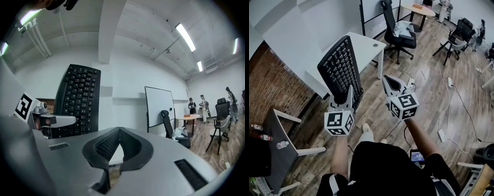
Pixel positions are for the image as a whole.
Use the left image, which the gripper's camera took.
| range to the stand seen at (158, 107) | 1.26 m |
| the spot at pixel (83, 56) depth from viewpoint | 1.16 m |
| the spot at pixel (159, 96) depth | 1.35 m |
| Distance (the stand seen at (158, 107), the spot at pixel (163, 84)) | 1.09 m |
